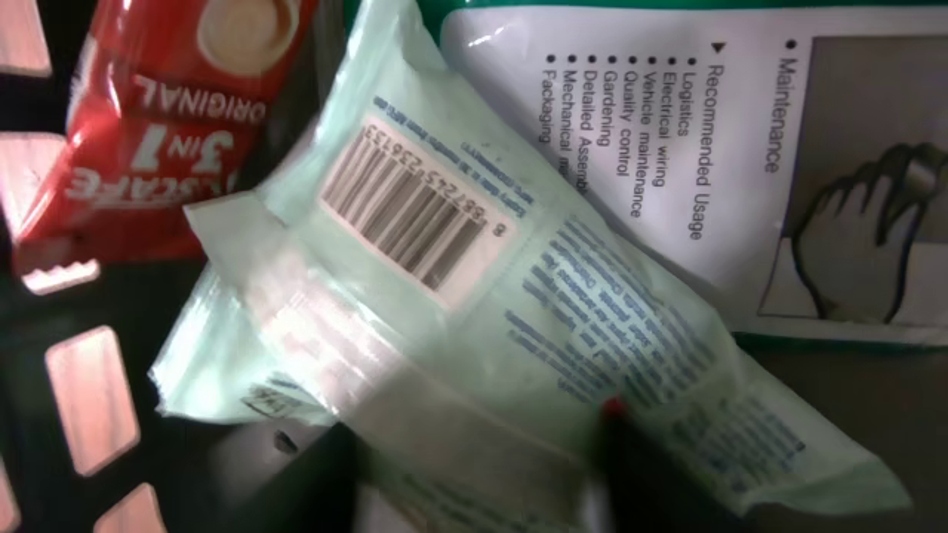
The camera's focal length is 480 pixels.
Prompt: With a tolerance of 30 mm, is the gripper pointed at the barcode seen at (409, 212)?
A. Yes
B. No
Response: B.

